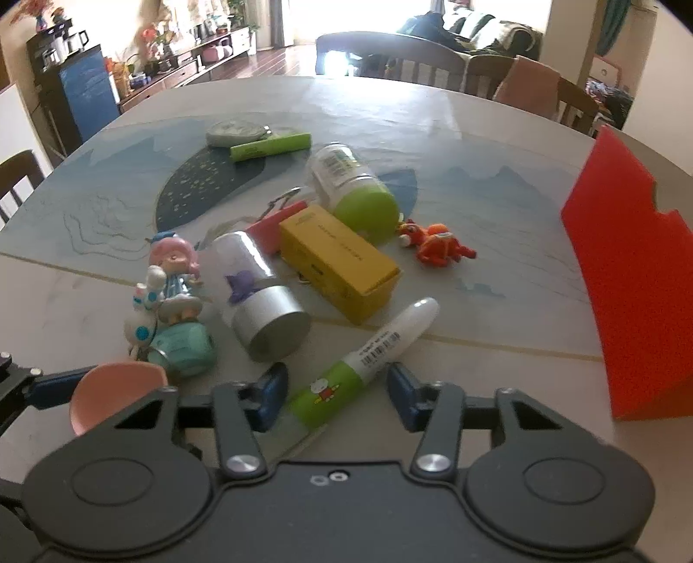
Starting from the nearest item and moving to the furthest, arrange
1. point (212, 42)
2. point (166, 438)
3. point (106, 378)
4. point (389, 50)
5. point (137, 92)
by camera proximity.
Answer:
1. point (166, 438)
2. point (106, 378)
3. point (389, 50)
4. point (137, 92)
5. point (212, 42)

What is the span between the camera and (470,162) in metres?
0.294

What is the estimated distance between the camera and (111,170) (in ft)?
0.995

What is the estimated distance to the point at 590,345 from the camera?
0.173 meters

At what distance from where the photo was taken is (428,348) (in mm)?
175

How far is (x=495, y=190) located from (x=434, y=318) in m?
0.164

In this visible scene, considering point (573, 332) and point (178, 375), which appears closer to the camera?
point (178, 375)

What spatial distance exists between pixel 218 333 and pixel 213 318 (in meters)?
0.011

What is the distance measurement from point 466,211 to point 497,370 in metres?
0.138

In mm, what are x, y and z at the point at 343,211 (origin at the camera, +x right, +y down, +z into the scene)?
(3, -51, 191)

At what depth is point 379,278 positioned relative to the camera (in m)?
0.165

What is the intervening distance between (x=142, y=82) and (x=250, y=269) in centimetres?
285.4

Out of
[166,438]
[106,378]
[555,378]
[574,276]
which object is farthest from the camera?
[574,276]

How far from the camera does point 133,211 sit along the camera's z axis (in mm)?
250

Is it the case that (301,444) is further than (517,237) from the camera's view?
No

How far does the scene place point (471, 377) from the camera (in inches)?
6.46

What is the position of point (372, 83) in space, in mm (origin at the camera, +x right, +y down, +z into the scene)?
(53, -336, 431)

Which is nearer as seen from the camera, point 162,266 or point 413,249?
point 162,266

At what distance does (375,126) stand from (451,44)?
193.2 centimetres

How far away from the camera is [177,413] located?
0.243 ft

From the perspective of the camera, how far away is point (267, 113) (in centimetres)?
36.0

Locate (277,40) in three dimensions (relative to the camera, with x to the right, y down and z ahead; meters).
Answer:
(-0.851, -3.531, 3.385)
